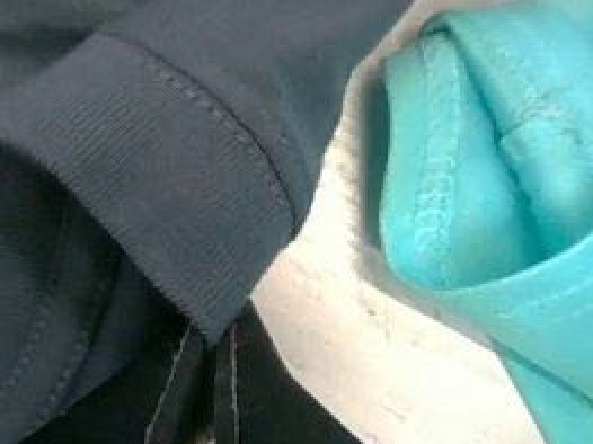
**Question:** Quick one: depth of point 41,359, in metres? Tell me briefly.
**Answer:** Around 0.148 metres.

**Question:** From the camera's point of view, is point 174,289 or point 80,246 farther away? Answer in a sentence.
**Answer:** That would be point 80,246.

**Question:** In this picture, how far from the camera is point 551,66, in metres? Tell me briefly.
**Answer:** 0.165 metres or so.

**Question:** Depth of point 303,39 from the viewer, in metres? Answer in a sentence.
**Answer:** I'd say 0.143 metres.

